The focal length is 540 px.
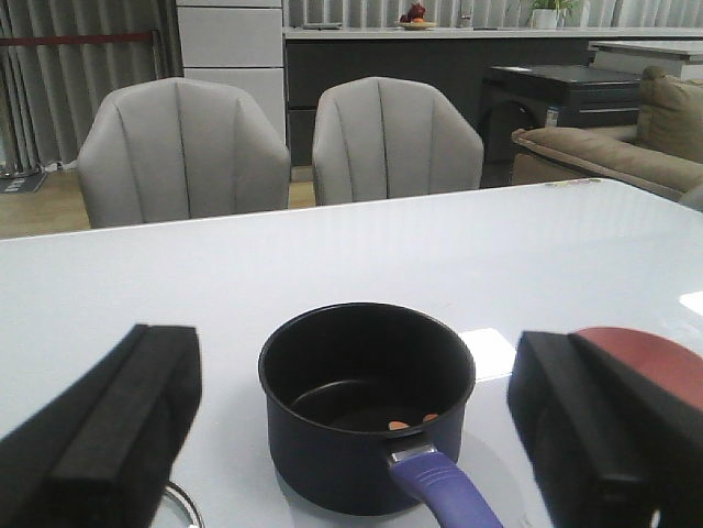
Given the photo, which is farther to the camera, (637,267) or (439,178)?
(439,178)

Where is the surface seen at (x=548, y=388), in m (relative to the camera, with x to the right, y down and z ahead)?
(0.034, 0.026, 0.094)

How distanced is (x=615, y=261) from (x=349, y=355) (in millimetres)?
489

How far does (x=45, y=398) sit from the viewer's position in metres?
0.51

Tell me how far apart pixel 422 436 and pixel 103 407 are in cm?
30.8

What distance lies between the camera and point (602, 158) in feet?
5.40

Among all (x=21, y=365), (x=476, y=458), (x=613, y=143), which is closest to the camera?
(x=476, y=458)

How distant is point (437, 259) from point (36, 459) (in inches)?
29.27

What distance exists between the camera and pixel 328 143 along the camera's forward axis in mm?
1345

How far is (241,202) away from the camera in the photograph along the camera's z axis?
1.37m

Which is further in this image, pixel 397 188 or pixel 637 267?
pixel 397 188

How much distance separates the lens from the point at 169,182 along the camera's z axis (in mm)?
1346

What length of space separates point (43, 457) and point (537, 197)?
1.07 metres

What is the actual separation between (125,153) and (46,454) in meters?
1.31

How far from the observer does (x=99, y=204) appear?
120.8cm

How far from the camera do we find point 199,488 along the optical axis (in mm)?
416

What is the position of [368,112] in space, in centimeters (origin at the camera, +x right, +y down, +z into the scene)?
(4.3, -34.1, 145.2)

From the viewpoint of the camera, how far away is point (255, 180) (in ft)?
4.41

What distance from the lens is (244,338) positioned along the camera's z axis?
0.60m

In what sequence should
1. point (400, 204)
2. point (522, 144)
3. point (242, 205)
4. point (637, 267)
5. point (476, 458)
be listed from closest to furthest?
point (476, 458) < point (637, 267) < point (400, 204) < point (242, 205) < point (522, 144)

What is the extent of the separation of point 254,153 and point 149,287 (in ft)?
2.24

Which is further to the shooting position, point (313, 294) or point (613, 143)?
point (613, 143)

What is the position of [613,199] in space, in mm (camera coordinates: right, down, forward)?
(504, -77, 1047)
